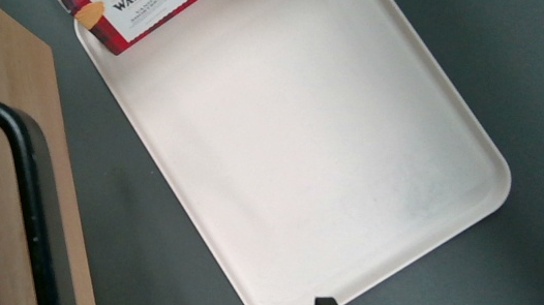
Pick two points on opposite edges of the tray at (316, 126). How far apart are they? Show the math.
Actual size ≈ 27.1 cm
Edge pixels: (171, 187), (417, 33)
Size in the image = √((417 - 171)² + (187 - 33)²) = 290 px
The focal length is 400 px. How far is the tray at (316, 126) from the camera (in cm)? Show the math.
Depth = focal length × actual size / size in the image = 400 × 27.1 / 290 = 37.4 cm
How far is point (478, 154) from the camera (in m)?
0.363
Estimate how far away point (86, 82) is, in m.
0.399
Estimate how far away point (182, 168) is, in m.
0.386
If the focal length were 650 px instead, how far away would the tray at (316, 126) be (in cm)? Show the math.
Depth = focal length × actual size / size in the image = 650 × 27.1 / 290 = 60.7 cm
